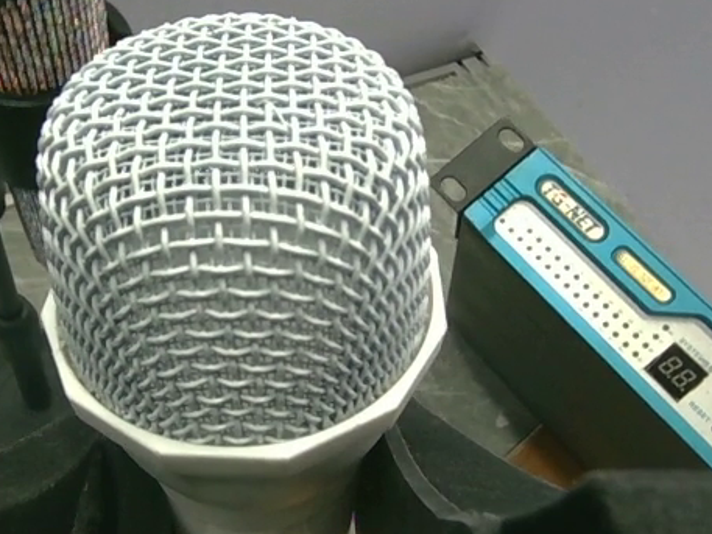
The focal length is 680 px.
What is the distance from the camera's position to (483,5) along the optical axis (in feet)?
2.471

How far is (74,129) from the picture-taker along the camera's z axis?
0.071 m

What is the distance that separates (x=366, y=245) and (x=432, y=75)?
719mm

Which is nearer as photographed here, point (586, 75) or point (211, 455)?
point (211, 455)

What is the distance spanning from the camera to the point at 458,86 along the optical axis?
0.734 metres

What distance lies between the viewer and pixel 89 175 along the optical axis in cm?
6.7

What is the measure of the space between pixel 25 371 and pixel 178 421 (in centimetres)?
34.3

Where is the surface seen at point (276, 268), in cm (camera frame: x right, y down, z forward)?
(-0.8, 0.0, 6.7)

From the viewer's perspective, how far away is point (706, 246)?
2.169ft

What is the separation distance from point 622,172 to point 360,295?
0.693 m

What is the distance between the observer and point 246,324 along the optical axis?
2.68 inches

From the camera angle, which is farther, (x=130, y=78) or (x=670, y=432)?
(x=670, y=432)

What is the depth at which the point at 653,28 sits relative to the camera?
634 mm

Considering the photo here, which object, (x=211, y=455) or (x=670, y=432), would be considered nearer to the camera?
(x=211, y=455)

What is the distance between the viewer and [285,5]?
0.568 meters

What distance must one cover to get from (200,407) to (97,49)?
137mm

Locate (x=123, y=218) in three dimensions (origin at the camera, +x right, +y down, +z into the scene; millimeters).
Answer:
(-23, -5, 66)

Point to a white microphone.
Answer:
(237, 265)
